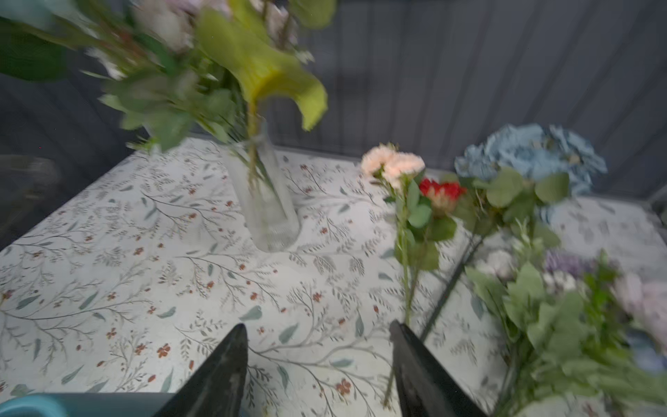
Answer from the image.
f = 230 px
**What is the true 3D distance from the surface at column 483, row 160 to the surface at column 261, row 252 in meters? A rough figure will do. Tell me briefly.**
Straight line: 0.41 m.

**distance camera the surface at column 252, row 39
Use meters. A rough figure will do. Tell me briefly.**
Maybe 0.14 m.

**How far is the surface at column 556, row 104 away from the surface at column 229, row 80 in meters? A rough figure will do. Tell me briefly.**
Roughly 0.49 m.

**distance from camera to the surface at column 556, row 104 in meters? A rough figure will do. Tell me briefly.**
Maybe 0.38 m.

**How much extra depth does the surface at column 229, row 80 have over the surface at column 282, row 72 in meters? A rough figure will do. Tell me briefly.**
0.10 m, approximately.

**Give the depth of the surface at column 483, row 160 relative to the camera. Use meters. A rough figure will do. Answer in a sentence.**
The camera is 0.40 m from the surface at column 483, row 160.

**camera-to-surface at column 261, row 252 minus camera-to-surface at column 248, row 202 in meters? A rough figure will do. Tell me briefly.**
Roughly 0.06 m.

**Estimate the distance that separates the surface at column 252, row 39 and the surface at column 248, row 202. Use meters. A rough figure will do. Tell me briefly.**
Just about 0.23 m.

